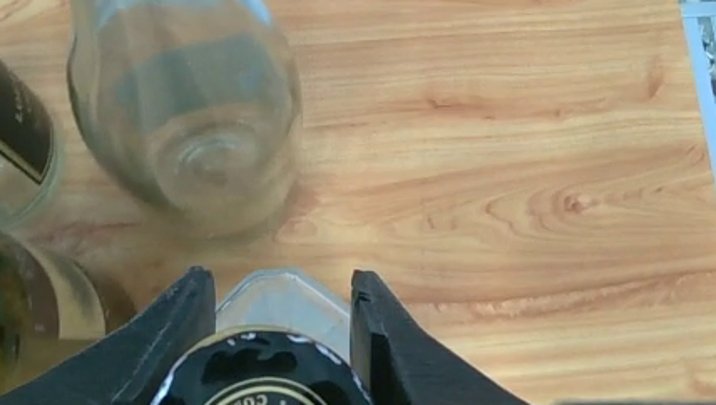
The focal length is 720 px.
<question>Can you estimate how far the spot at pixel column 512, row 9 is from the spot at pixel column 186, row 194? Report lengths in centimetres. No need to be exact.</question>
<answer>Around 25cm.</answer>
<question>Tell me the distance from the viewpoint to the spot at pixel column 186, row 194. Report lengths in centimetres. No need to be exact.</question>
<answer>Around 26cm.</answer>
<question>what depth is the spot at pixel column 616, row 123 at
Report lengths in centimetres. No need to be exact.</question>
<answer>Around 42cm.</answer>
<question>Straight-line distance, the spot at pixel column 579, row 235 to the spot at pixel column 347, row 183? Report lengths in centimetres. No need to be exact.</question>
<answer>Around 13cm.</answer>
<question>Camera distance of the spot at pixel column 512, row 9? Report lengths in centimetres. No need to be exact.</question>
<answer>Around 43cm.</answer>
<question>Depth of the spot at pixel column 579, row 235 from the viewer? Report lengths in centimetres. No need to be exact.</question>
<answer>Around 40cm.</answer>
